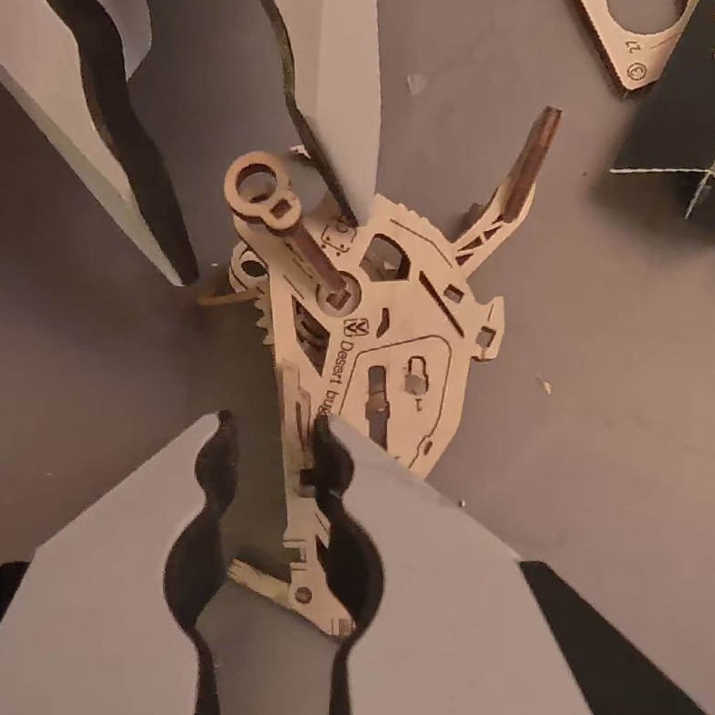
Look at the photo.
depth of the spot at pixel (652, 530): 0.197 meters
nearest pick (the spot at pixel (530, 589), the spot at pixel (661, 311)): the spot at pixel (530, 589)
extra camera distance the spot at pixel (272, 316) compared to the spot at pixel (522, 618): 0.074 meters
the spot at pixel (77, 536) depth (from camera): 0.092 meters
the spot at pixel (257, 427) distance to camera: 0.204 meters
